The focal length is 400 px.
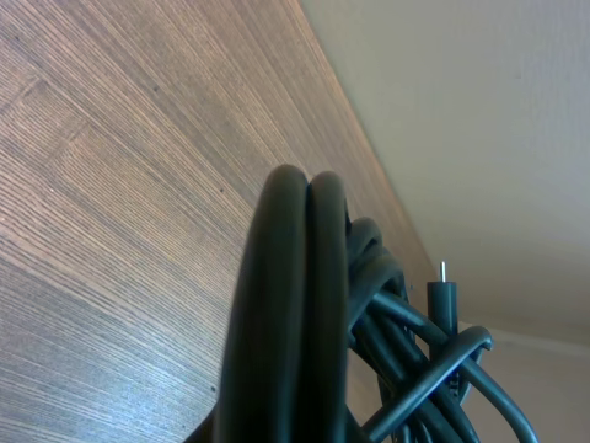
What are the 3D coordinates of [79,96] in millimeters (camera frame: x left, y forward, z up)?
(146, 264, 84)

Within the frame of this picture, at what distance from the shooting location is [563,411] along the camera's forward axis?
2.575 feet

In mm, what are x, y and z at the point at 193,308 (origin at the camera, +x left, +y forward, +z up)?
(89, 347, -76)

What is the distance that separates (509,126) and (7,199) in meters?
0.51

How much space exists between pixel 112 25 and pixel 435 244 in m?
0.64

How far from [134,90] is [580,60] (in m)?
0.42

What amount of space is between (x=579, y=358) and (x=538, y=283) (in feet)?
0.80

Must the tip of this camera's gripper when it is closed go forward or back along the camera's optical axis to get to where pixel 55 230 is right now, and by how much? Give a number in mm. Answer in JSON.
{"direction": "forward", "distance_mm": 161}

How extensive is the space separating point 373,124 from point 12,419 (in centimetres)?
50.5

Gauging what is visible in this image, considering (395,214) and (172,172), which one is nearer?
(172,172)

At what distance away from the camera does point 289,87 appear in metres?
0.44

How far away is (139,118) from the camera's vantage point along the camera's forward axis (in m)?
0.30

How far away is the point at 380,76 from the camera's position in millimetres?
497

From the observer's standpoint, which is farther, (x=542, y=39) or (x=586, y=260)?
(x=586, y=260)

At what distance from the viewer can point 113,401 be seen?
29.0 centimetres

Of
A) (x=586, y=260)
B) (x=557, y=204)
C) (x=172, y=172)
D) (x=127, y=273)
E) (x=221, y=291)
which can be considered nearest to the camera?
(x=127, y=273)

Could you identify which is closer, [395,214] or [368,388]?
[368,388]

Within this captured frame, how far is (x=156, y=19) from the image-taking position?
0.31 m

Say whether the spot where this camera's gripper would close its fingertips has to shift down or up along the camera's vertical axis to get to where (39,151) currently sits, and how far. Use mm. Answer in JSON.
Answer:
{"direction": "up", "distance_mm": 78}

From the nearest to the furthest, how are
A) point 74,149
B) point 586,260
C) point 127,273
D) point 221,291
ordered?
1. point 74,149
2. point 127,273
3. point 221,291
4. point 586,260

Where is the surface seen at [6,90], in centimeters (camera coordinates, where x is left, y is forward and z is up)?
(17.2, 23.2, 7.8)

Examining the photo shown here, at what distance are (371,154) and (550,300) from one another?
47.2cm

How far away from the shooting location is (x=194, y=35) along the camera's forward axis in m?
0.34

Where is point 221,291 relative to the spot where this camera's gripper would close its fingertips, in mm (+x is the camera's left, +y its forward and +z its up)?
(66, 277, -31)

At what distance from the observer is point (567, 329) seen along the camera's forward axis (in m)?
0.81

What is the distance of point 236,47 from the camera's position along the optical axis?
376mm

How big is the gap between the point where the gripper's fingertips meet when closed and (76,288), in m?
0.23
